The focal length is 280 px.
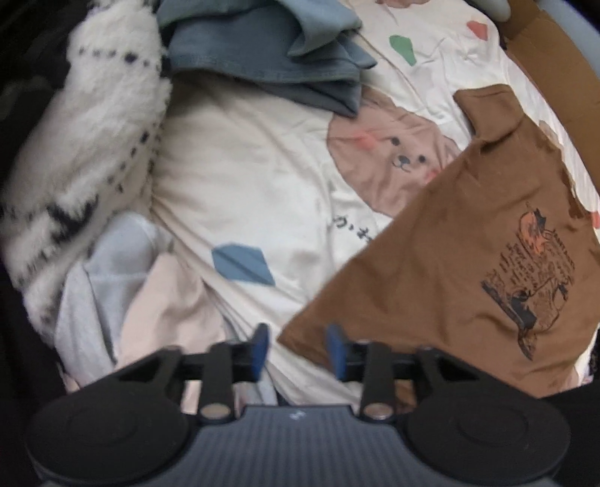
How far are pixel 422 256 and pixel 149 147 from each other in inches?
12.92

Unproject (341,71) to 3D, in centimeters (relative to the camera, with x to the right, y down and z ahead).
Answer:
(4.4, -21.9, 26.7)

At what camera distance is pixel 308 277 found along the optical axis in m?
0.289

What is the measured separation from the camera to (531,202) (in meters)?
0.367

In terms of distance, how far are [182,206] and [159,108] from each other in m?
0.108

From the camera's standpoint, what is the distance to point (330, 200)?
12.00 inches

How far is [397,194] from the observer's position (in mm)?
326

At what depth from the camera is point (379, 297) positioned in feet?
0.996

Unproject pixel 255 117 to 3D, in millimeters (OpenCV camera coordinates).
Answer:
(-55, -172, 298)

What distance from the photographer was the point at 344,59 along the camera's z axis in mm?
264

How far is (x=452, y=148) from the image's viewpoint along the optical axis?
350mm

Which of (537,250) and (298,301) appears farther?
(537,250)

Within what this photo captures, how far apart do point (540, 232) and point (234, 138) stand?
509 mm

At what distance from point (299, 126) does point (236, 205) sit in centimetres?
12.2

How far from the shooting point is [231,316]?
0.280m

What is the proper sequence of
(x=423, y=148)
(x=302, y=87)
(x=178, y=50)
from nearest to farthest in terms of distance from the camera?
(x=178, y=50) → (x=302, y=87) → (x=423, y=148)

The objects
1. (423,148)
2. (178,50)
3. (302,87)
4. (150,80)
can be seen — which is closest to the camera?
(150,80)

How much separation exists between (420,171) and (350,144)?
3.85 inches

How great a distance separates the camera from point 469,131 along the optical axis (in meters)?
0.364

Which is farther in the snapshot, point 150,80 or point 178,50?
point 178,50

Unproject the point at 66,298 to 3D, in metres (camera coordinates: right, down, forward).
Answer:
(-0.182, 0.027, 0.162)

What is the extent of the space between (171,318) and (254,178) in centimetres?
16.9

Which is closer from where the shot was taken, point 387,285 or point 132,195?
point 132,195
